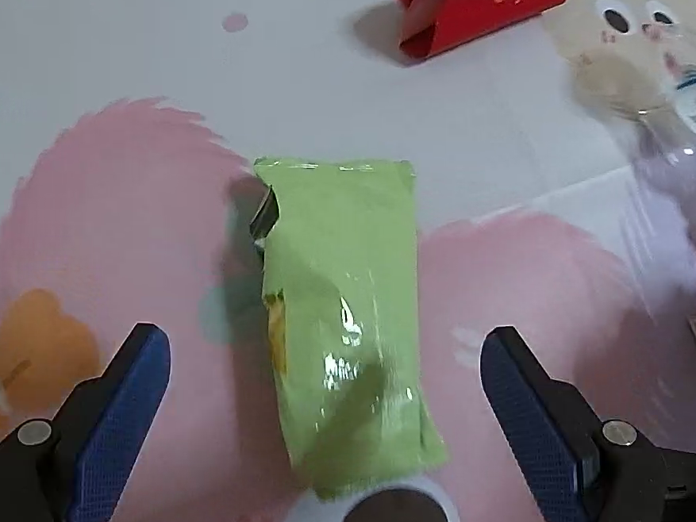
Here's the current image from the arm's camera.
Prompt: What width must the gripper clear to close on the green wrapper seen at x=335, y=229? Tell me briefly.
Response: Something like 4.7 centimeters.

